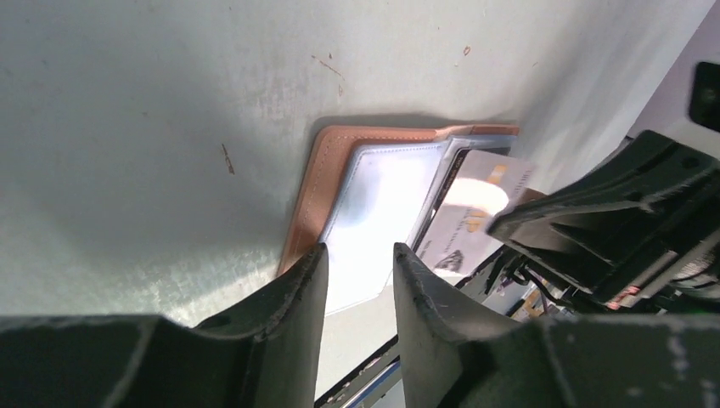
Query: During a right-to-left gripper sweep in the camera's view, is the pale credit card at pixel (486, 189) reached before or after the gripper's present spot?
Result: Before
Query: Is the horizontal gap from the pale credit card at pixel (486, 189) to the left edge bigger than half the image width?
Result: Yes
